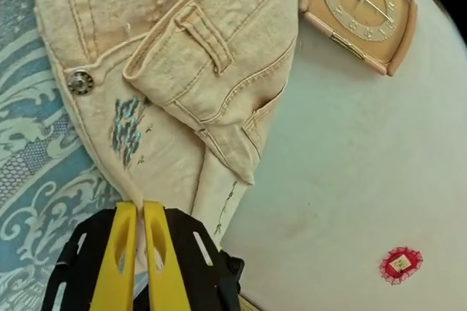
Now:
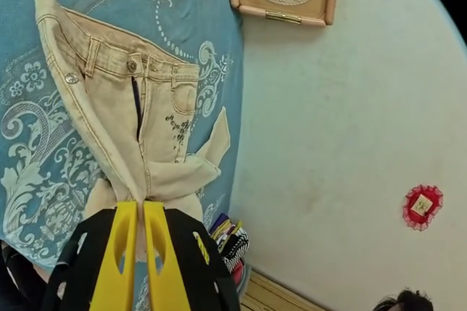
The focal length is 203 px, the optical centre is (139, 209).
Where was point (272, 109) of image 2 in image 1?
[289, 132]
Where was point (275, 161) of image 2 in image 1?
[273, 185]
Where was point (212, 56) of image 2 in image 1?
hidden
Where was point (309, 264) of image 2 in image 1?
[274, 284]
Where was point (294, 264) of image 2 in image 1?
[259, 280]
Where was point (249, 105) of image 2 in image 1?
hidden
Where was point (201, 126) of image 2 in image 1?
hidden
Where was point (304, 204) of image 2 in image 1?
[288, 232]
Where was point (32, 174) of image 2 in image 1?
out of view
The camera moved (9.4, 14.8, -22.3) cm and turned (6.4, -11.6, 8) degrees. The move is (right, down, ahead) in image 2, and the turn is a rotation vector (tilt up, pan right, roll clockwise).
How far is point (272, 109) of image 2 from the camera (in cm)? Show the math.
In image 1: (289, 132)
Lens distortion: too large to triangulate
Depth ≈ 88.3 cm
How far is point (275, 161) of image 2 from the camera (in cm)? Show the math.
In image 1: (273, 185)
Lens distortion: too large to triangulate
Depth ≈ 110.0 cm
